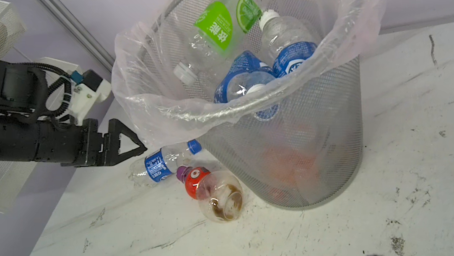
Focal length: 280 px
(1) in the photo, does the green label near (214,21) have to go down or up to get to the red-labelled bottle?
Solution: down
(2) Can you tell me if the green label is narrow enough for a gripper that opens to 2.3 centimeters? Reply YES or NO.
Solution: NO
